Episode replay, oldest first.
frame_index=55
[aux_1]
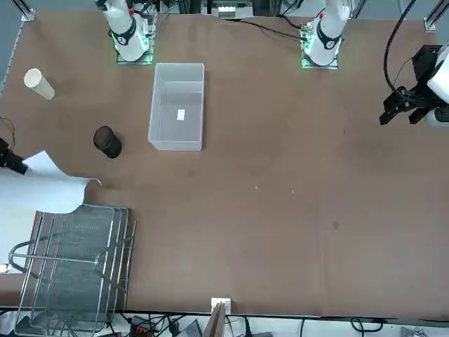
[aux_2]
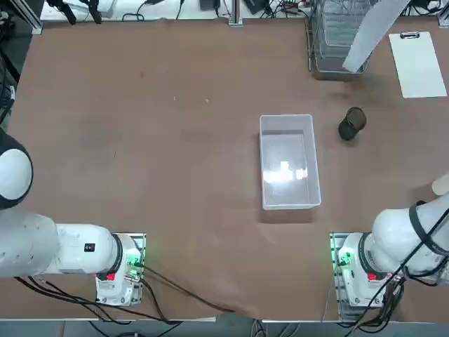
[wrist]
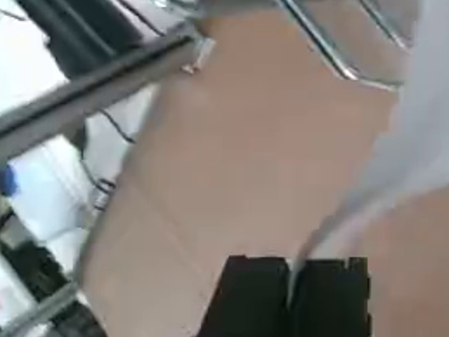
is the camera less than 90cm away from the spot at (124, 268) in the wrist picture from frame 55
no

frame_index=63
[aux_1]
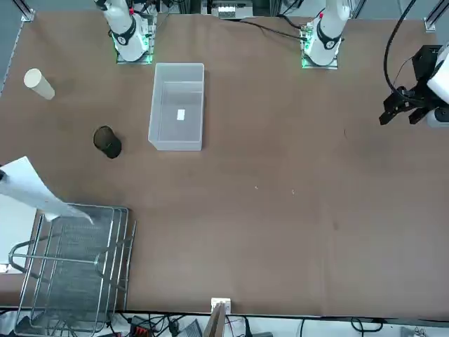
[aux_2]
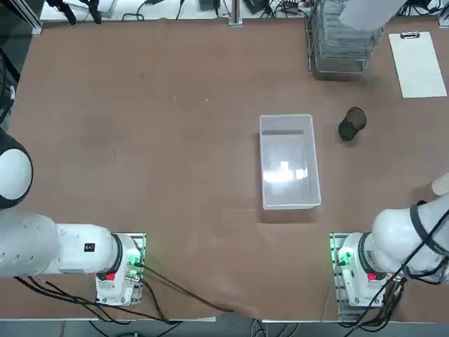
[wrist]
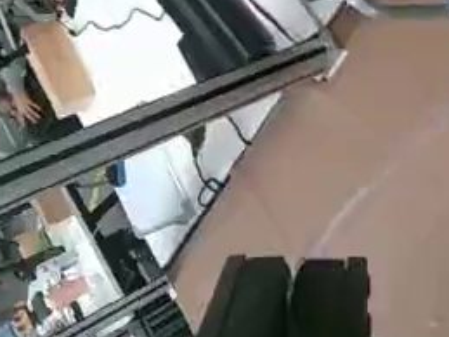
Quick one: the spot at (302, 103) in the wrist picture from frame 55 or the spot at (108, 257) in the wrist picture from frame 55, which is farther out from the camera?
spot at (108, 257) in the wrist picture from frame 55

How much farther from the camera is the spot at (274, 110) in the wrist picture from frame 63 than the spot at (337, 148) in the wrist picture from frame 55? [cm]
31.7

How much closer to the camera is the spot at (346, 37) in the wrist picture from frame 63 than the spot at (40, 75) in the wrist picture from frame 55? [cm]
52.5

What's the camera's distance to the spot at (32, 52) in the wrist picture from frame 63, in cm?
188.6

